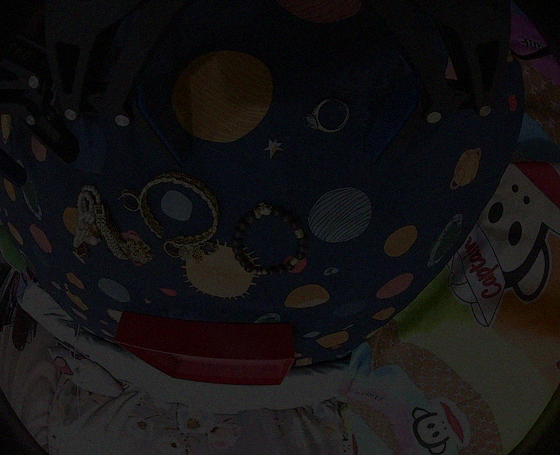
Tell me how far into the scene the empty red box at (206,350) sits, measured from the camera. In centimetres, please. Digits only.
21.1
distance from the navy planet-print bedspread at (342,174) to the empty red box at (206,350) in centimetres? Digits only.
23.1
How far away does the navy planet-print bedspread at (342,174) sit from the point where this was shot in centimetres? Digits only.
12.8
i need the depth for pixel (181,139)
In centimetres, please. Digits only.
9.7
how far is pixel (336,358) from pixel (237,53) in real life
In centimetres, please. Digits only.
54.0
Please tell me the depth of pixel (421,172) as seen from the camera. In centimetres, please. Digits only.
12.6
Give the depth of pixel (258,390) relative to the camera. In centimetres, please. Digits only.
48.8
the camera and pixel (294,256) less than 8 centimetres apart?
no
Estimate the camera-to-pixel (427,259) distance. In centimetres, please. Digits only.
19.4
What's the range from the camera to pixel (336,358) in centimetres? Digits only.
42.0
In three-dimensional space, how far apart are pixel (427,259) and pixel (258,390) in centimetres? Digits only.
56.9
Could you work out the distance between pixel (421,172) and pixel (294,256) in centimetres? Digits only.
11.9
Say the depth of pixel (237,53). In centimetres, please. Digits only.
7.8
